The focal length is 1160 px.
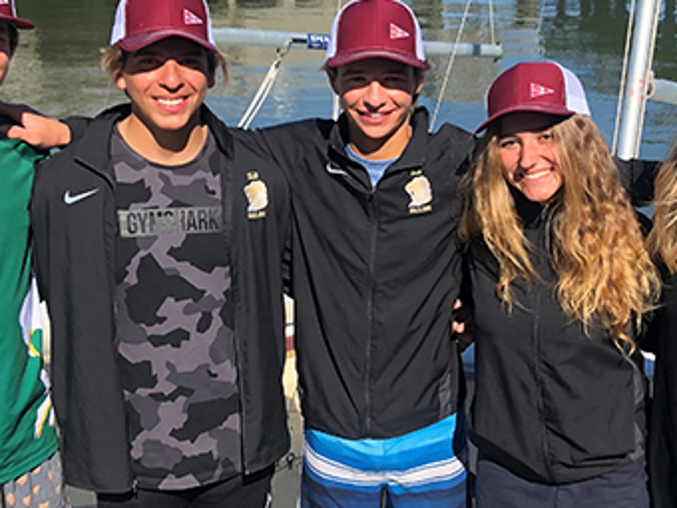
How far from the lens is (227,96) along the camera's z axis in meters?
14.5

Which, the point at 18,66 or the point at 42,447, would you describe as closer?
the point at 42,447

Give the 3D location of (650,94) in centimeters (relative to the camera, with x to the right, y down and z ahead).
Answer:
(149, -76, 549)

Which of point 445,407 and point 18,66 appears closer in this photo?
point 445,407

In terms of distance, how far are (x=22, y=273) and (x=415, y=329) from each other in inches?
31.9

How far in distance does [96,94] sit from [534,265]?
13.7 metres

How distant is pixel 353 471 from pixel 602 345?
2.04ft

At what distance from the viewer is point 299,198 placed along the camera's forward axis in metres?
2.50

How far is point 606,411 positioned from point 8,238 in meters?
1.24

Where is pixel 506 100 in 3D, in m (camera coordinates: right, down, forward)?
(0.34, -0.31, 2.32)

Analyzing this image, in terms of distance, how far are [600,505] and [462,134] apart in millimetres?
879

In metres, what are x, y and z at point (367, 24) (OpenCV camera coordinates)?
(0.06, -0.47, 2.42)

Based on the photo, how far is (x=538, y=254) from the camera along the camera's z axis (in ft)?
7.63

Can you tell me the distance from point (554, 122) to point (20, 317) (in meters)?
1.15

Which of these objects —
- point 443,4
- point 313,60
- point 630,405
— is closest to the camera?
point 630,405

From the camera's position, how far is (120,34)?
7.75 ft

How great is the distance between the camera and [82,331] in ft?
7.70

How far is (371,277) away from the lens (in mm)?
2447

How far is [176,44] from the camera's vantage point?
2.36 metres

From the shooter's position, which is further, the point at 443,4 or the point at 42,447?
the point at 443,4

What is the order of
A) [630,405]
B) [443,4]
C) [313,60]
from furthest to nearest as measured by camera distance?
[443,4] > [313,60] > [630,405]

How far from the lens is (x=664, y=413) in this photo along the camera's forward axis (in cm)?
230

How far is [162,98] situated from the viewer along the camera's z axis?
2.35 metres
